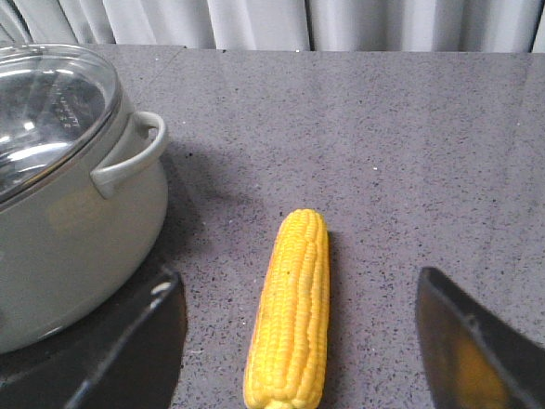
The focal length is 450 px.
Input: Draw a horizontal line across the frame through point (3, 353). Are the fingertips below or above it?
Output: Above.
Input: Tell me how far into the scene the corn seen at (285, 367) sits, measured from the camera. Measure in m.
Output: 0.26 m.
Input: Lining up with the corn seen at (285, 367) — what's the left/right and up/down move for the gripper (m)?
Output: Left by 0.01 m, down by 0.13 m.
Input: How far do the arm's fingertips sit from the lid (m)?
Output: 0.39 m.
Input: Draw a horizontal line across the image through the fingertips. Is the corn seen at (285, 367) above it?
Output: No.
